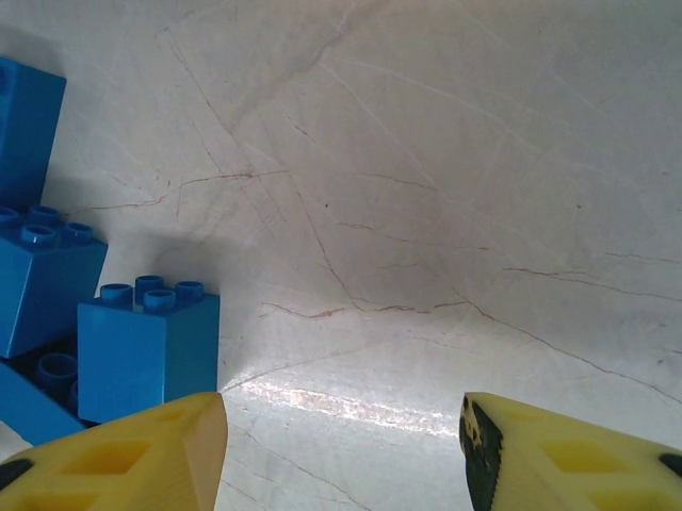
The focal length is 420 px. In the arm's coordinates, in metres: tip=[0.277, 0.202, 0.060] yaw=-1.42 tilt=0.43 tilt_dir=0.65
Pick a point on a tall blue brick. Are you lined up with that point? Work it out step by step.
Tall blue brick: pixel (32, 93)
Spot straight below the gripper: (373, 349)
Offset right in the picture ≈ -0.117 m
Offset up in the picture ≈ 0.090 m
Picture right, in the arm's axes = (cos(yaw), sin(yaw)) = (cos(-1.42), sin(-1.42)) = (0.150, -0.989)
Picture up, in the arm's axes = (-sin(yaw), cos(yaw)) = (0.989, 0.150)
Move = offset right × picture right + offset up × picture up = -0.117 × (0.150, -0.989) + 0.090 × (0.989, 0.150) = (0.071, 0.129) m
Goal = tip + move = (0.277, 0.202) + (0.071, 0.129) = (0.348, 0.331) m
Length of the move = √(0.071² + 0.129²) = 0.147 m
Lined up (within 0.02 m)? 0.147 ≥ 0.02, so no
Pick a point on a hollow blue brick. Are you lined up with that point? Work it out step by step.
Hollow blue brick: pixel (50, 258)
Spot straight below the gripper: (373, 349)
Offset right in the picture ≈ -0.102 m
Offset up in the picture ≈ 0.033 m
Picture right, in the arm's axes = (cos(yaw), sin(yaw)) = (cos(-1.42), sin(-1.42)) = (0.150, -0.989)
Picture up, in the arm's axes = (-sin(yaw), cos(yaw)) = (0.989, 0.150)
Move = offset right × picture right + offset up × picture up = -0.102 × (0.150, -0.989) + 0.033 × (0.989, 0.150) = (0.017, 0.106) m
Goal = tip + move = (0.277, 0.202) + (0.017, 0.106) = (0.294, 0.308) m
Length of the move = √(0.017² + 0.106²) = 0.107 m
Lined up (within 0.02 m)? 0.107 ≥ 0.02, so no
